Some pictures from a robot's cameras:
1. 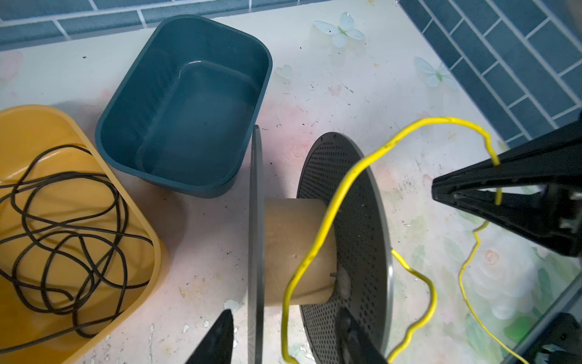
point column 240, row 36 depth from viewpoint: 0.312 m.
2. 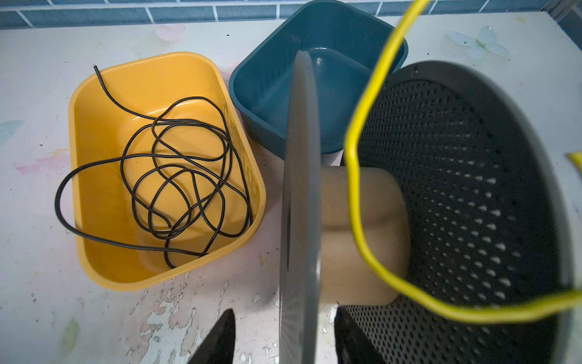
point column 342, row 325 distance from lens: 0.080 m.
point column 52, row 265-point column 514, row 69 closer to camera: Point column 52, row 265.
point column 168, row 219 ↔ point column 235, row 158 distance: 0.109 m.
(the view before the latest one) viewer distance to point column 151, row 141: 0.300 m.
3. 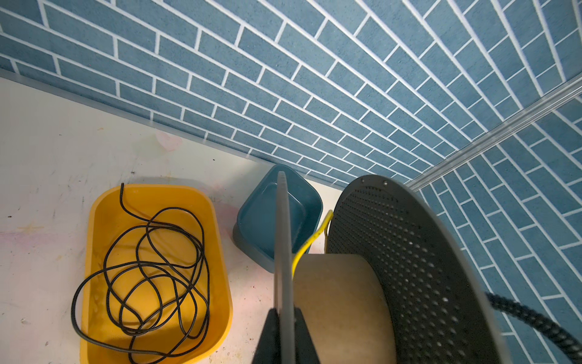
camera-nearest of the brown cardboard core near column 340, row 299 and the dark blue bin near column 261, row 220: The brown cardboard core.
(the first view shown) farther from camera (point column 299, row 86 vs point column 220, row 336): Point column 299, row 86.
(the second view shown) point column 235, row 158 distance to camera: 0.278 m.
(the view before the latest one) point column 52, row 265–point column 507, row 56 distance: 0.767 m.
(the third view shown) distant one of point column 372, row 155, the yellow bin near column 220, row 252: Point column 372, row 155.
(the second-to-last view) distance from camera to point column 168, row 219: 0.246 m.
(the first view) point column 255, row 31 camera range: 0.406 m.
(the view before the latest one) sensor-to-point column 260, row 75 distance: 0.285 m.
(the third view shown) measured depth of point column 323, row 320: 0.109 m.
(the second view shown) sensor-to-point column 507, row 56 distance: 0.386 m.
